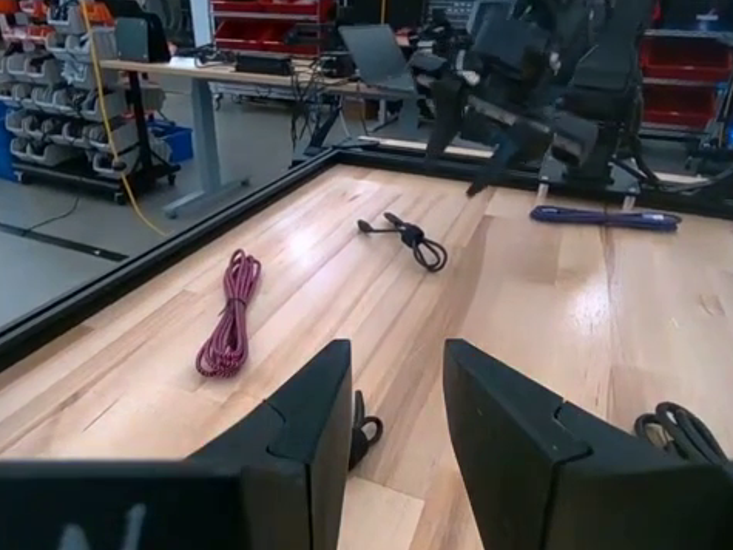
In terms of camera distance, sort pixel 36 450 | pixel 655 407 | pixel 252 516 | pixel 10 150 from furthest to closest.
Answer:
pixel 10 150 > pixel 655 407 > pixel 36 450 > pixel 252 516

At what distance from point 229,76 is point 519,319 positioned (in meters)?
2.16

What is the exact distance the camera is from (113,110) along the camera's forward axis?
2784 mm

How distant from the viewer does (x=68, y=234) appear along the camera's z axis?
260.9cm

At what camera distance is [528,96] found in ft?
1.41

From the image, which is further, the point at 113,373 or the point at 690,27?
the point at 690,27

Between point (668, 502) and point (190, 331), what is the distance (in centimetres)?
38.1

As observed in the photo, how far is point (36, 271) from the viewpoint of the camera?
2267 mm

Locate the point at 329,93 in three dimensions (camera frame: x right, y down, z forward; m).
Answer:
(-0.157, -0.764, 2.105)

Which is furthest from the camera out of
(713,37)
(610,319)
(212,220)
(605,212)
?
(713,37)

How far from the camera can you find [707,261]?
0.52 metres

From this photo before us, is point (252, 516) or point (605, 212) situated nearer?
point (252, 516)

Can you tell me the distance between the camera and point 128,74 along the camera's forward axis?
9.116 ft

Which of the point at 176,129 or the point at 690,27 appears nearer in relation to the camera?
the point at 176,129

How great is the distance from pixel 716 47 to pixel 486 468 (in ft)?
15.64

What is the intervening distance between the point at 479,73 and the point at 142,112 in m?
2.98

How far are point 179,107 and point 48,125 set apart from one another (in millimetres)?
1039

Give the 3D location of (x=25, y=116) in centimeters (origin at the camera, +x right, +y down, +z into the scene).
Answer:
(-212.0, -98.4, 303.5)

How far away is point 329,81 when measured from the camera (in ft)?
7.04

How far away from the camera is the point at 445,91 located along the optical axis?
1.493 ft

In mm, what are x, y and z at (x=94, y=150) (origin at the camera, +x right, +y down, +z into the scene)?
(-1610, -736, 2910)

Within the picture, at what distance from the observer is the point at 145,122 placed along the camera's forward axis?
9.856 ft

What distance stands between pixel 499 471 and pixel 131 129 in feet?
10.86
